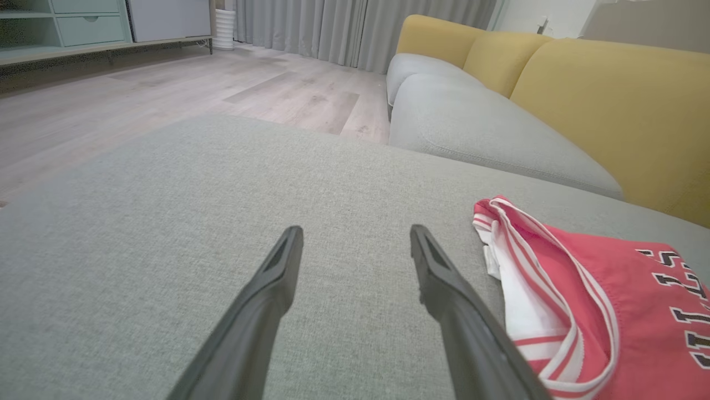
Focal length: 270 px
Q1. how far away is the point at <243, 322> from the camera in this shot
Answer in centimeters.
A1. Approx. 6.4cm.

Q2. distance camera the point at <591, 76>
Answer in centimeters.
A2. Approx. 92.3cm.

Q3. Is the point at <426, 100> nearer the camera than the point at <89, 69>, or is it the reverse?
A3. The point at <426, 100>.

Q4. Measure how far the point at <283, 223> and the point at <426, 100> are from each other. Answer in centimeters.
A4. Approx. 84.0cm.

Q5. What's the camera depth reading for the point at <283, 223>? Answer in centimeters.
A5. Approx. 24.3cm.

Q6. Can you tell if the point at <129, 198> is more than 52cm away from the camera? Reply YES or NO.
A6. NO.

Q7. camera to the point at <518, 85> distance pls
Answer in centimeters.
A7. Approx. 143.4cm.

Q8. If I drew a straight line from the point at <591, 76> to the point at <89, 69>, how long would it be? Answer in centimeters.
A8. Approx. 263.3cm.

